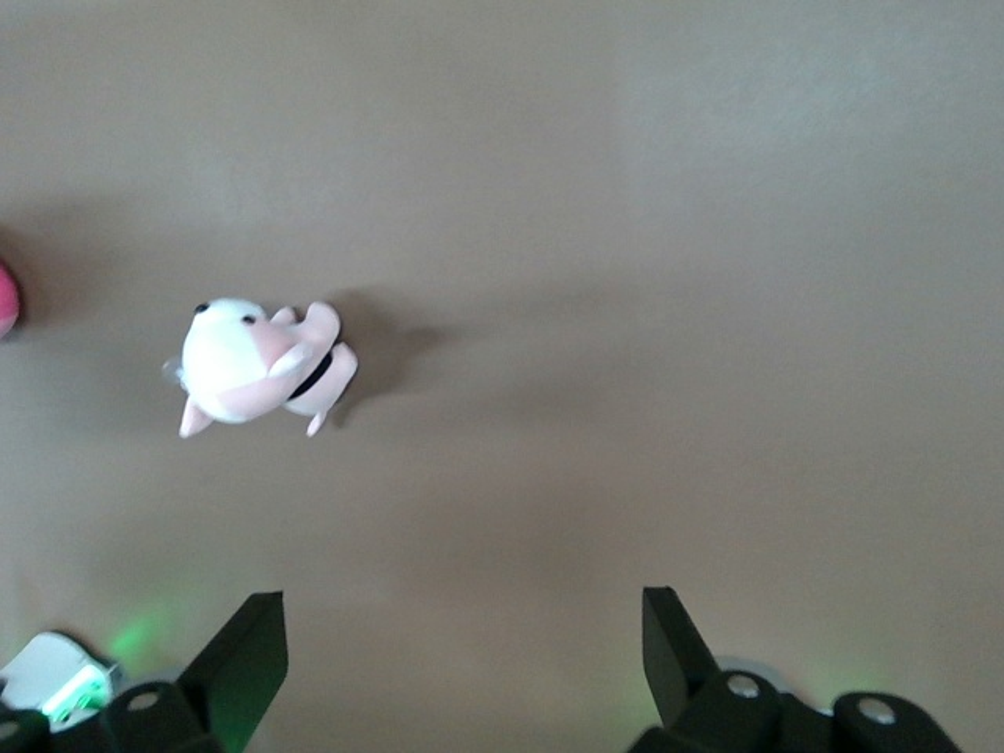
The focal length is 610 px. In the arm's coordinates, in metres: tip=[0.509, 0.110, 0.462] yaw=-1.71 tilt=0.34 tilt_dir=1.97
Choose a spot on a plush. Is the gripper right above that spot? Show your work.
Plush: at (248, 364)
Going straight down, the gripper lands at: (626, 309)
Gap right in the picture ~ -0.320 m
Gap up in the picture ~ -0.036 m
Picture right, in the arm's axes = (cos(yaw), sin(yaw)) = (cos(-1.71), sin(-1.71)) = (-0.139, -0.990)
Picture up, in the arm's axes = (-sin(yaw), cos(yaw)) = (0.990, -0.139)
Move = gap right * picture right + gap up * picture up = -0.320 * (-0.139, -0.990) + (-0.036) * (0.990, -0.139) = (0.009, 0.322) m
New position = tip + move = (0.509, 0.110) + (0.009, 0.322) = (0.518, 0.432) m
Length of the move = sqrt(0.009**2 + 0.322**2) = 0.322 m
Lined up (within 0.02 m)? 0.322 >= 0.02, so no
